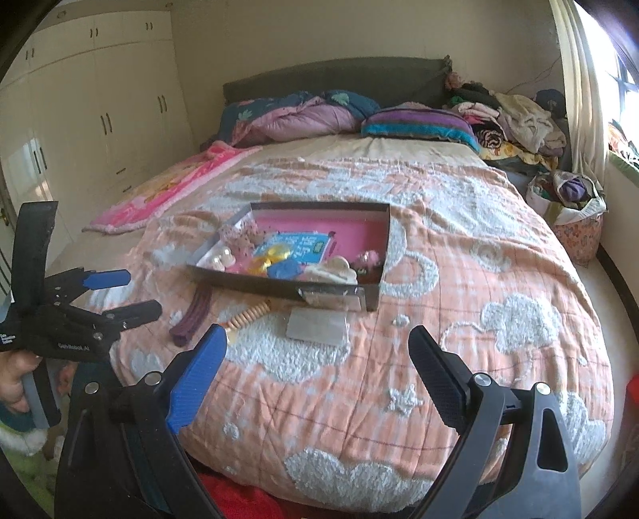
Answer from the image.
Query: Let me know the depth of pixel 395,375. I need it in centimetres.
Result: 22.1 cm.
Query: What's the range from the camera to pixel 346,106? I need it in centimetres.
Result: 119.7 cm.
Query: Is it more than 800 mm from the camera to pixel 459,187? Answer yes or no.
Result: No.
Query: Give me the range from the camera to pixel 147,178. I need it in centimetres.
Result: 203.2 cm.
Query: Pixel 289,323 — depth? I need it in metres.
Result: 0.289 m.
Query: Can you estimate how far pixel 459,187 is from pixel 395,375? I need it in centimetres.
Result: 55.2 cm.
